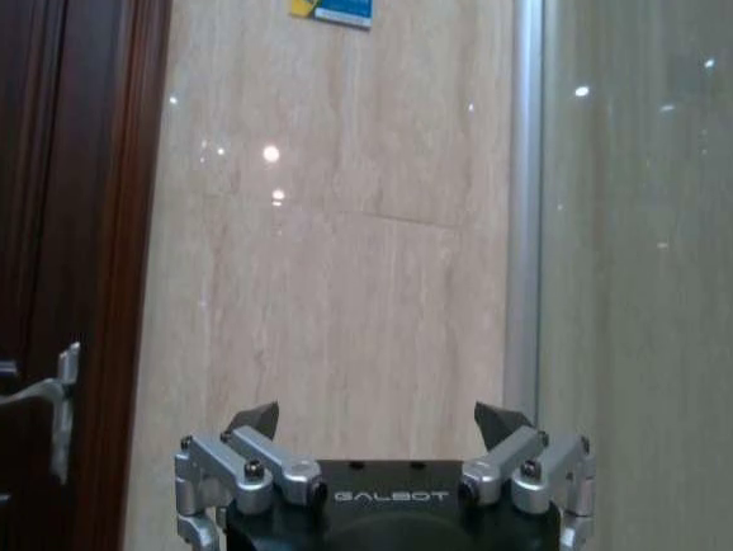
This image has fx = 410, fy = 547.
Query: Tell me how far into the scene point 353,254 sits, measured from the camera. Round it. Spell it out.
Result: Fifty-eight centimetres
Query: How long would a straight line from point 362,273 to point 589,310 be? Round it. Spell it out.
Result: Thirty-six centimetres
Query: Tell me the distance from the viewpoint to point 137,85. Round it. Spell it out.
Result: Fifty-three centimetres
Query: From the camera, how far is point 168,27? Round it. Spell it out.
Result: Fifty-four centimetres
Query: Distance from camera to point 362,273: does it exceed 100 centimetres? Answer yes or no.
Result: No
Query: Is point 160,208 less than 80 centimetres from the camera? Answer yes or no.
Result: Yes
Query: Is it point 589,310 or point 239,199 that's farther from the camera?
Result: Point 589,310
